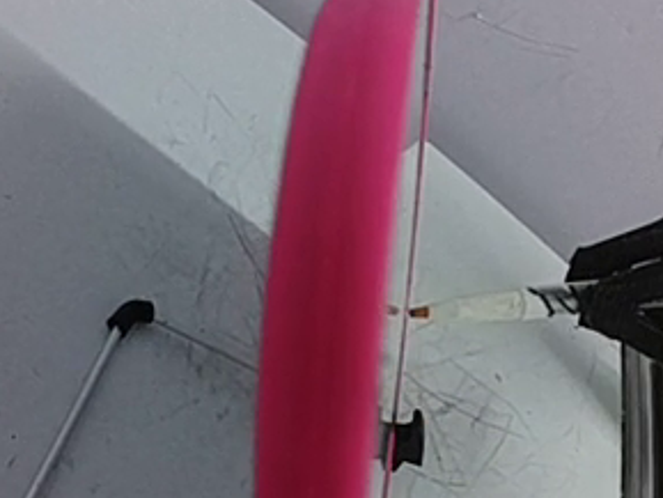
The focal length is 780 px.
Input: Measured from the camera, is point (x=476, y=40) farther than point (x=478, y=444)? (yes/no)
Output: yes
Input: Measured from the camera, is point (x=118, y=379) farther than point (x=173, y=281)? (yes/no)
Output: no
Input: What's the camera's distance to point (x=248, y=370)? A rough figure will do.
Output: 39 centimetres
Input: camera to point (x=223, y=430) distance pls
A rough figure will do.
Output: 36 centimetres
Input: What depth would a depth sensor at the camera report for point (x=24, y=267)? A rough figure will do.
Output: 35 centimetres
